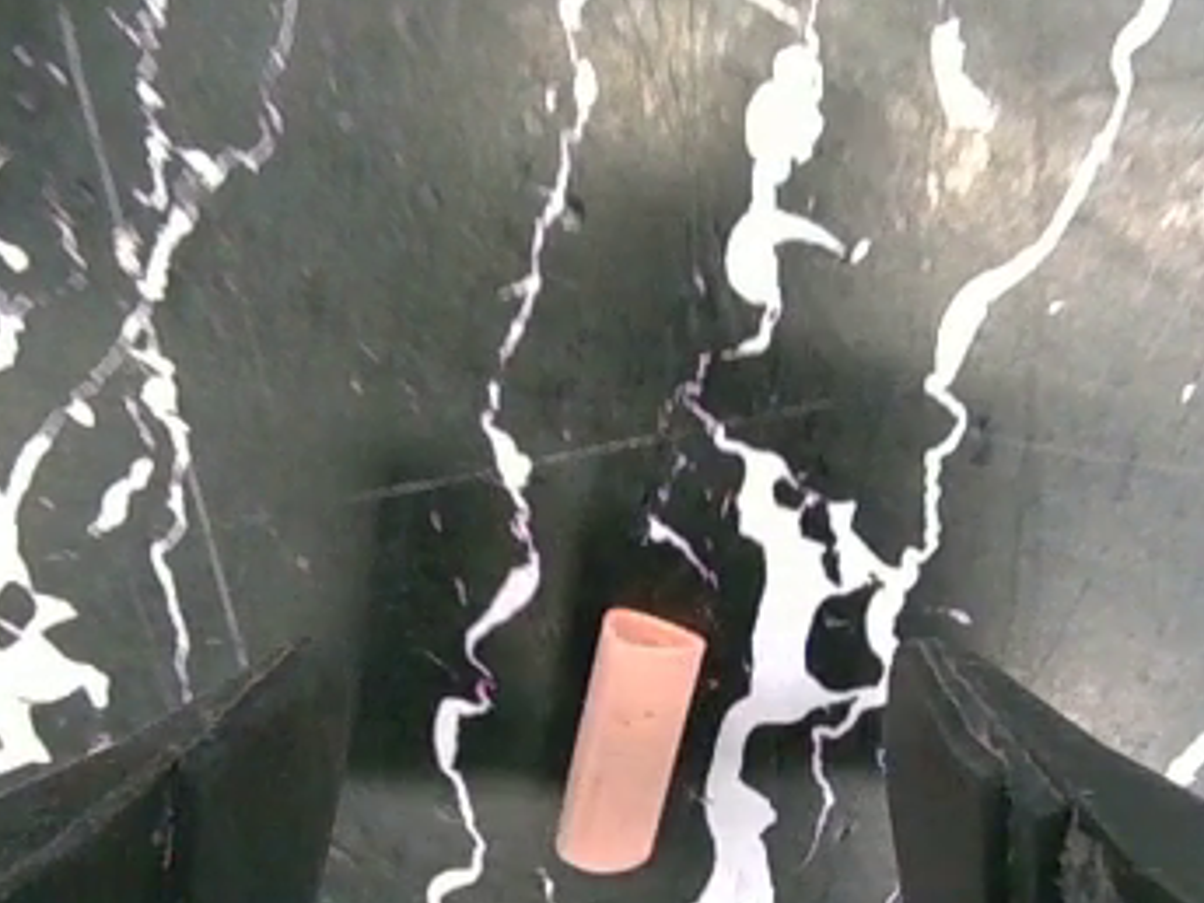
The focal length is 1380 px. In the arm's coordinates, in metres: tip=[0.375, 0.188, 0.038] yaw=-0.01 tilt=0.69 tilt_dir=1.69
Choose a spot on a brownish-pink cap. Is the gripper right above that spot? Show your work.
Brownish-pink cap: pixel (652, 656)
Going straight down, the gripper lands at: (635, 614)
Error right in the picture ≈ 0.003 m
Error up in the picture ≈ -0.005 m
Picture right, in the arm's axes = (cos(yaw), sin(yaw)) = (cos(-0.01), sin(-0.01)) = (1.000, -0.010)
Picture up, in the arm's axes = (-sin(yaw), cos(yaw)) = (0.010, 1.000)
Move = error right × picture right + error up × picture up = 0.003 × (1.000, -0.010) + (-0.005) × (0.010, 1.000) = (0.003, -0.005) m
New position = tip + move = (0.375, 0.188) + (0.003, -0.005) = (0.378, 0.183) m
Length of the move = √(0.003² + (-0.005)²) = 0.006 m
Lined up (within 0.02 m)? 0.006 < 0.02, so yes
